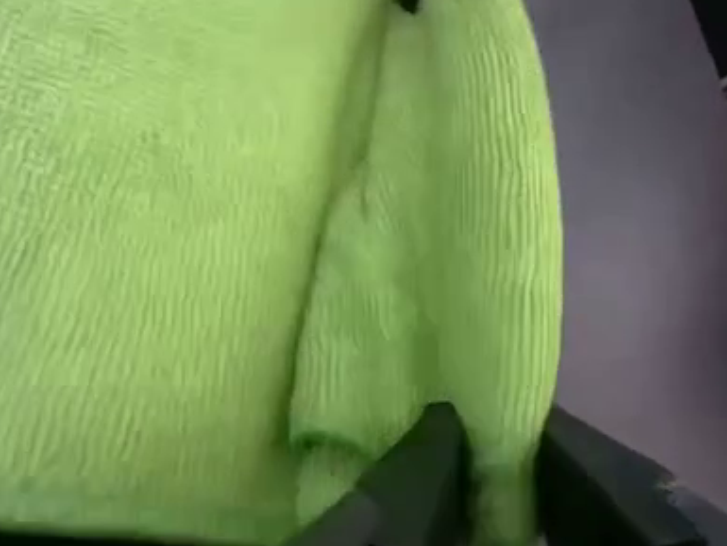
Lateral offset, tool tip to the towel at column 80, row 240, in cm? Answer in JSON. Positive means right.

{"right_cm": -6.7}

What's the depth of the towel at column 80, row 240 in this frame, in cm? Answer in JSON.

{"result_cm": 9.6}

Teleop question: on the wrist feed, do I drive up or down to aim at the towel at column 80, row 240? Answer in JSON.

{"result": "up"}

